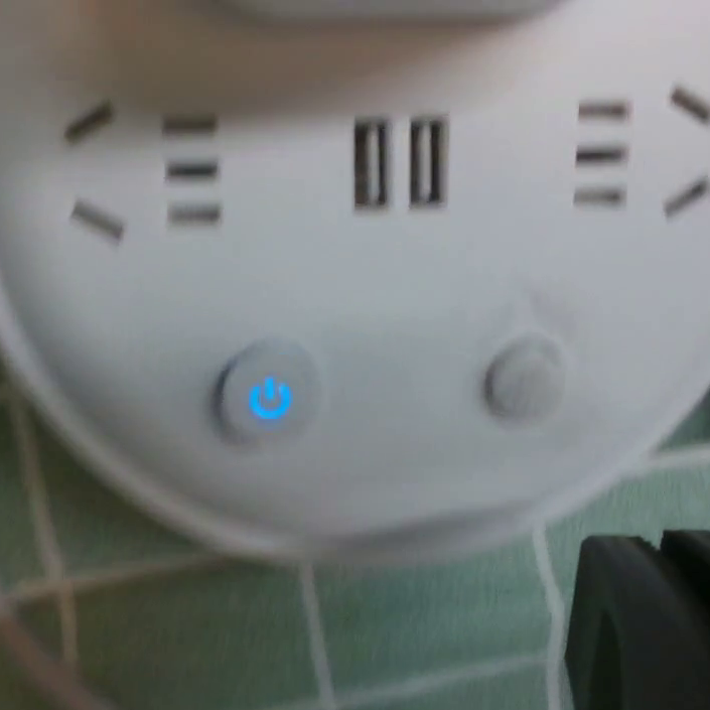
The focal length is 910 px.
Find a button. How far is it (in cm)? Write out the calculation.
Position in the image: (267, 396)
Endpoints: (219, 392), (318, 392)
Size in pixels = 318 - 219 = 99 px
Physical size: about 1.6 cm
Depth = focal length * physical size / size in pixels = 910 * 1.6 / 99 = 14.7 cm
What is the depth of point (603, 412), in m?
0.153
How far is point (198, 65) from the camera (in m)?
0.133
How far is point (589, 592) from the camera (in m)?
0.110
